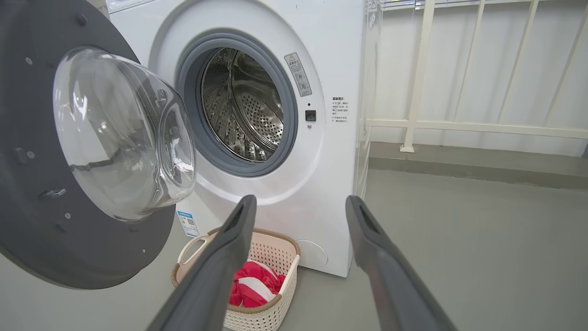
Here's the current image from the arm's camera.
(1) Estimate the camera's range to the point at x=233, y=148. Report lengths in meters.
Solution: Roughly 0.647 meters
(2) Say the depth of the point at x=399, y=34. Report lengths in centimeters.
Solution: Roughly 99.4 centimeters
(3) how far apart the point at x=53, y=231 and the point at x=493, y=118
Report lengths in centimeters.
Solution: Roughly 145.7 centimeters
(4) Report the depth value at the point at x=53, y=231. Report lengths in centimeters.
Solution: Roughly 23.1 centimeters
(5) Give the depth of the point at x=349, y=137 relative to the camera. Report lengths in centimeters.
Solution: Roughly 41.0 centimeters
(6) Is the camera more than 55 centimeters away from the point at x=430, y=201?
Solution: Yes
